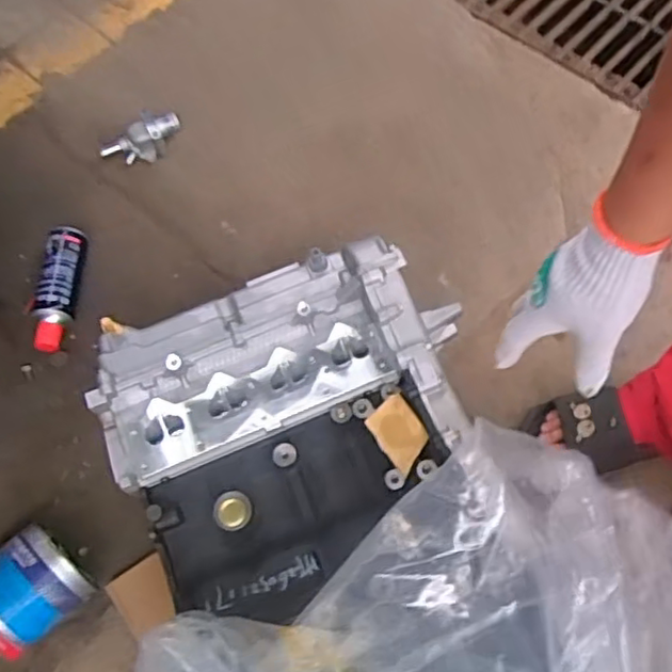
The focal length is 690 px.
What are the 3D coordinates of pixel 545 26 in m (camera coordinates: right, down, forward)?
(0.405, -0.599, 1.334)

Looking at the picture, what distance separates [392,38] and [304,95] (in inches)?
8.91

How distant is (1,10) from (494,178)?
0.980 meters

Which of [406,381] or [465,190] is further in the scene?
[465,190]

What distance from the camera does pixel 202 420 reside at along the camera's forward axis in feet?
2.517

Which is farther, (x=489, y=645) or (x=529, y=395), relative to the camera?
(x=529, y=395)

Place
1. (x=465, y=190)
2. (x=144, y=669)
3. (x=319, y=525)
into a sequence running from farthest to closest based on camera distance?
(x=465, y=190) → (x=319, y=525) → (x=144, y=669)

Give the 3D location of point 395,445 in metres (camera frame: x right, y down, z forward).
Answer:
(0.064, 0.119, 0.749)

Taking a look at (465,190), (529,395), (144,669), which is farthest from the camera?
(465,190)

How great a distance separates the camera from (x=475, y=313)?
41.07 inches

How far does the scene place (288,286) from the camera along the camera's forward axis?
0.825 metres

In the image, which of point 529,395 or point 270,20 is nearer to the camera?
point 529,395

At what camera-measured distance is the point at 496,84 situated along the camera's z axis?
126.9cm

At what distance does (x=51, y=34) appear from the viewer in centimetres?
127.5

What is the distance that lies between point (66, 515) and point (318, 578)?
40.4 cm

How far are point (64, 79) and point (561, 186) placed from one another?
2.895 ft

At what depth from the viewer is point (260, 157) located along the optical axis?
3.846 feet

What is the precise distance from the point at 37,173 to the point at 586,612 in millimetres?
1052

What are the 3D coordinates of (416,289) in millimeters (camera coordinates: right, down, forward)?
(119, -68, 1018)

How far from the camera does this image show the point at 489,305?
1043 millimetres

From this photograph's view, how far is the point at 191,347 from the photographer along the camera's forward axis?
79.8 centimetres

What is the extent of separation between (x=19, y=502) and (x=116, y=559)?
0.586 ft

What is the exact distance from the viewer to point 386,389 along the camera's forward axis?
0.772 metres
